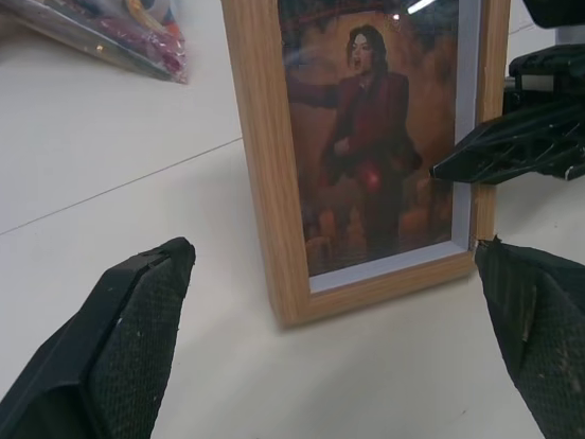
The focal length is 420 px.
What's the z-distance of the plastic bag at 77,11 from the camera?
It's roughly 41.8 cm from the lens.
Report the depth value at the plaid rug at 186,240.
There isn't a plaid rug in this view.
